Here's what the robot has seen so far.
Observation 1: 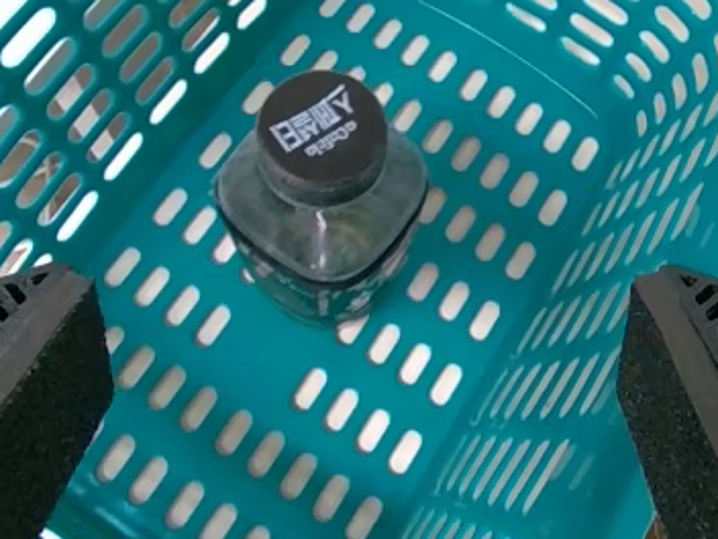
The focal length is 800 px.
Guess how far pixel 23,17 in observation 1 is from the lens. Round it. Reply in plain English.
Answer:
Roughly 28cm.
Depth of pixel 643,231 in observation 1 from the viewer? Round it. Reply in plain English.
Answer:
Close to 30cm.
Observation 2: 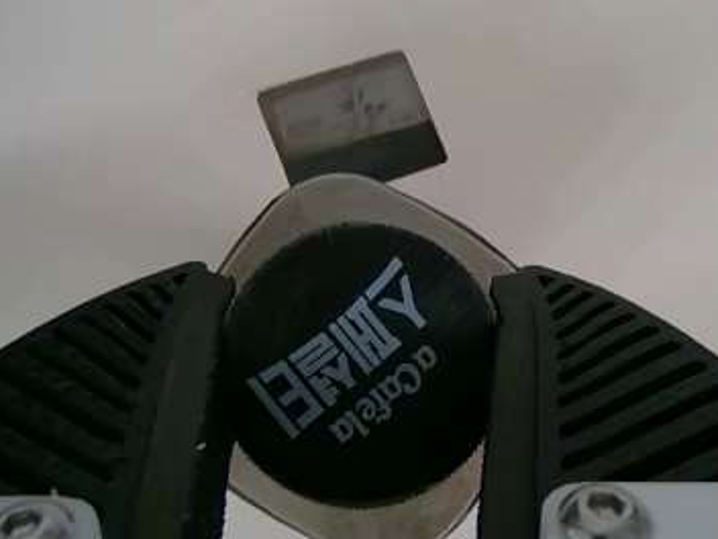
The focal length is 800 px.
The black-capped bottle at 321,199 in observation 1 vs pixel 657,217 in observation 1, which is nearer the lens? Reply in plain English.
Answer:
That's the black-capped bottle at 321,199 in observation 1.
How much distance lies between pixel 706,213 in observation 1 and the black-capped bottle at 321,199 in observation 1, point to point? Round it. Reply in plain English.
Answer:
Roughly 12cm.
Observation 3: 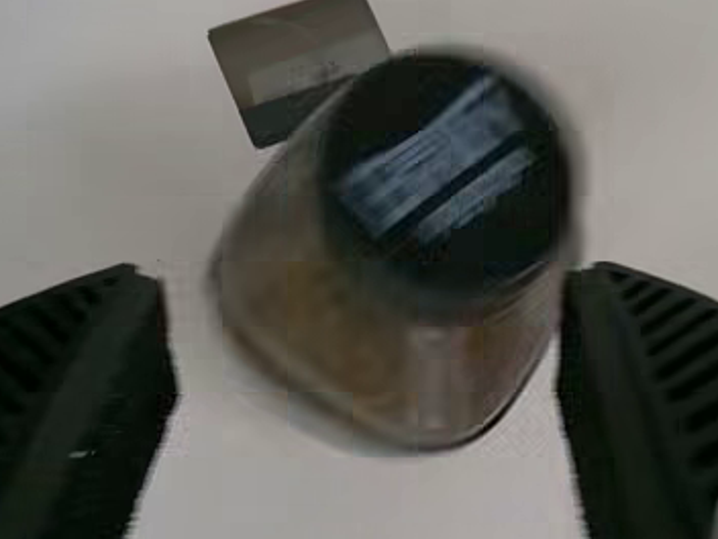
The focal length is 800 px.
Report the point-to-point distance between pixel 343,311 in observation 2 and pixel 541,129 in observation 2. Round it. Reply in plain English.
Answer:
roughly 23cm
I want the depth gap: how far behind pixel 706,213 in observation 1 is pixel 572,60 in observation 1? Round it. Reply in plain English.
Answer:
Roughly 17cm farther from the camera.
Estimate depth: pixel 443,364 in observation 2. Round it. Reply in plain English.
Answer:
I'd estimate 11cm.
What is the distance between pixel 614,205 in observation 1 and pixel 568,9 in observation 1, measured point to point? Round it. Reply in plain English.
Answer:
Approximately 11cm.
